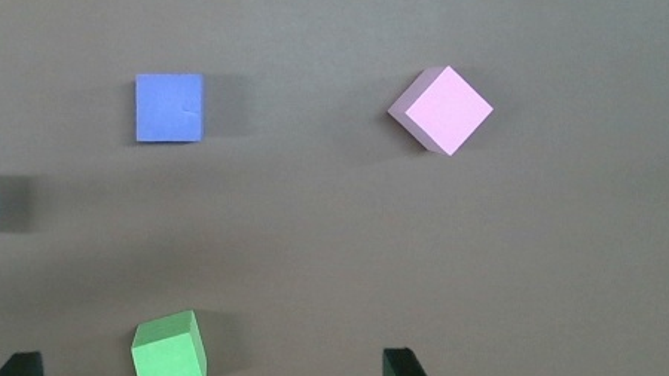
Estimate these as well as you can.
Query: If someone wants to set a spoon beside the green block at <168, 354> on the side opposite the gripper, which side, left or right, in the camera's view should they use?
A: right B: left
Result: B
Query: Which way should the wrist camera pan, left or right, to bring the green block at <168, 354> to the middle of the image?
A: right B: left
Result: B
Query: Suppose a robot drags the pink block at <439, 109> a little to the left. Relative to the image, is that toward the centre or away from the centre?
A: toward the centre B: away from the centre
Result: A
